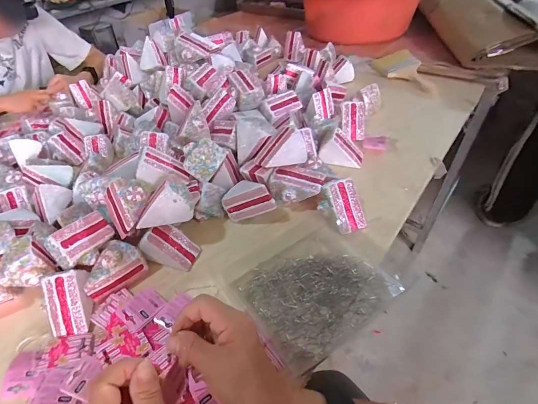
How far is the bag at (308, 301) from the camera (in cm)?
44.3
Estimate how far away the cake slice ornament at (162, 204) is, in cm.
48.1
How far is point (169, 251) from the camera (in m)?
0.465
